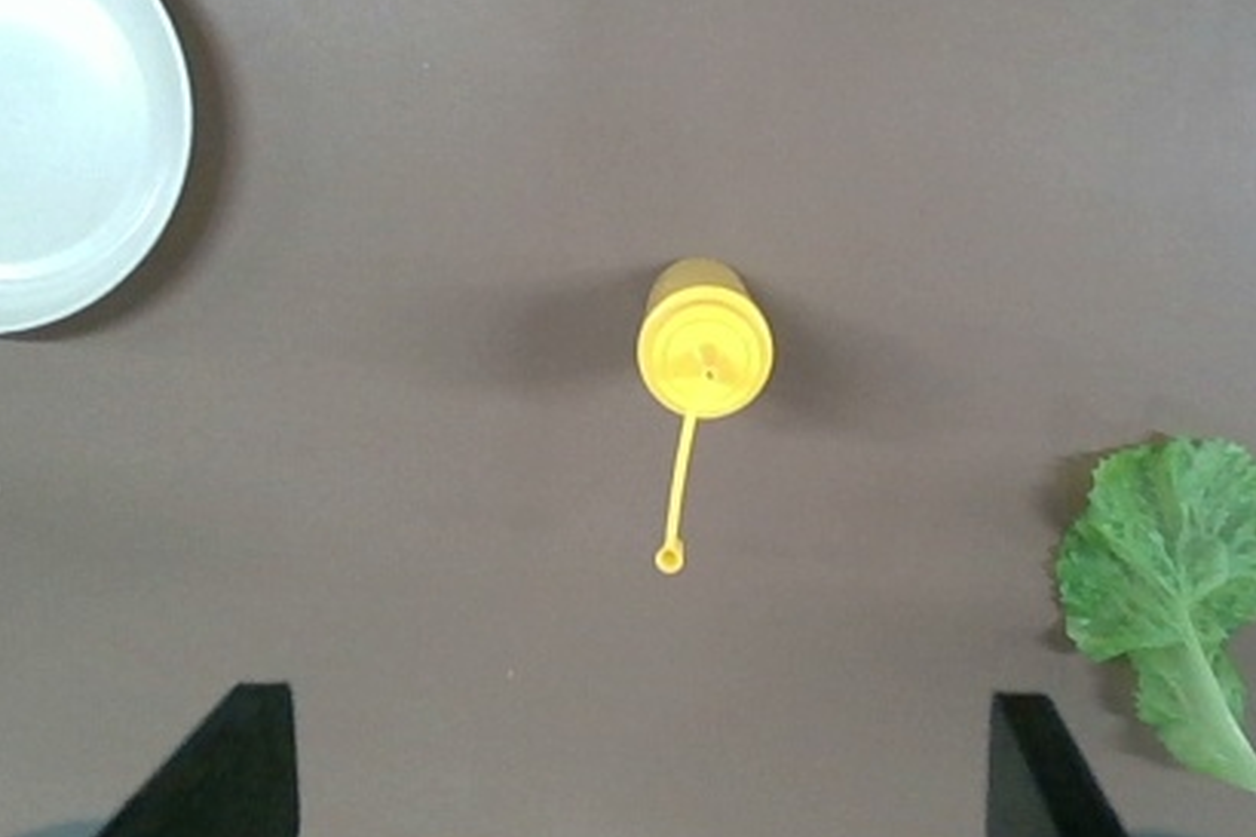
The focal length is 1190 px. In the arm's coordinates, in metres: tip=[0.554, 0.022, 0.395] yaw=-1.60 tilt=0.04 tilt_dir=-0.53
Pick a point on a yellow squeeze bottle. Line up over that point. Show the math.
Yellow squeeze bottle: pixel (706, 351)
Where the gripper would land: (678, 403)
Offset right in the image ≈ 0.009 m
Offset up in the image ≈ 0.018 m
Image right, in the arm's axes = (cos(yaw), sin(yaw)) = (cos(-1.60), sin(-1.60)) = (-0.029, -1.000)
Image up, in the arm's axes = (-sin(yaw), cos(yaw)) = (1.000, -0.029)
Move = offset right × image right + offset up × image up = 0.009 × (-0.029, -1.000) + 0.018 × (1.000, -0.029) = (0.018, -0.010) m
Goal = tip + move = (0.554, 0.022) + (0.018, -0.010) = (0.572, 0.012) m
Length of the move = √(0.018² + (-0.010)²) = 0.021 m
Lined up to begin with (within 0.02 m)? 0.021 ≥ 0.02, so no
